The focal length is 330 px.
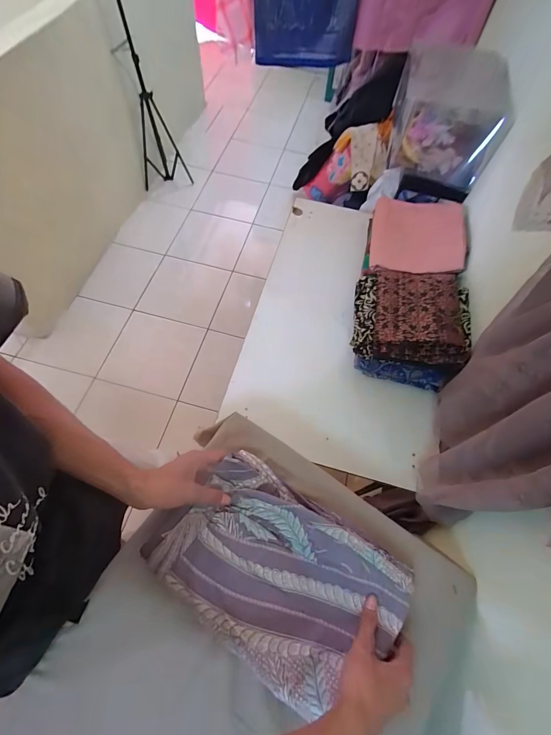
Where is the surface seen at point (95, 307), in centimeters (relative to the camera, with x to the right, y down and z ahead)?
(-90.5, -30.0, 164.6)

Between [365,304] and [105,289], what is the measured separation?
4.691 feet

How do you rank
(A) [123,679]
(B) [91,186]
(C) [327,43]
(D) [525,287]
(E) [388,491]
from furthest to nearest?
(B) [91,186]
(C) [327,43]
(E) [388,491]
(D) [525,287]
(A) [123,679]

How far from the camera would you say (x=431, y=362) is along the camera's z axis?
0.688 meters

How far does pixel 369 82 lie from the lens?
1419mm

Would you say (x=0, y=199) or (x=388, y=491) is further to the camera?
(x=0, y=199)

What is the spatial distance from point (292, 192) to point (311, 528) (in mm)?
1980

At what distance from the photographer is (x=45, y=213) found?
58.75 inches

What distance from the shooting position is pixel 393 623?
1.435 ft

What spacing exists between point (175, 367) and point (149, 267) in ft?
2.047

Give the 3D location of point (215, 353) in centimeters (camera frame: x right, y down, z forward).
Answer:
(-29.6, -6.9, 161.2)

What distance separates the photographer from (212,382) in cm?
152.8

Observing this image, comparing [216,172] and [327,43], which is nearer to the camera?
[327,43]

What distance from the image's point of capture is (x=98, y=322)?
5.352ft

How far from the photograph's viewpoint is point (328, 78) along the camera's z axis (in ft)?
6.715

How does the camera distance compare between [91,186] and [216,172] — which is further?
[216,172]

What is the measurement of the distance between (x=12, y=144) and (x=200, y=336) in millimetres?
1062

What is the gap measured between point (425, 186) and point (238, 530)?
99.3 centimetres

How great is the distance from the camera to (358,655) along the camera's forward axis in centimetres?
39.5

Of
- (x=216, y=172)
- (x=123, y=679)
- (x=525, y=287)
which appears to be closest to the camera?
(x=123, y=679)

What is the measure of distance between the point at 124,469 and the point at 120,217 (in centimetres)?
161.4

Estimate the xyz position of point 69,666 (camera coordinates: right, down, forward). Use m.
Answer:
(-0.275, 0.400, 0.438)

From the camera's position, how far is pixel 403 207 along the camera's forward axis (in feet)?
2.971
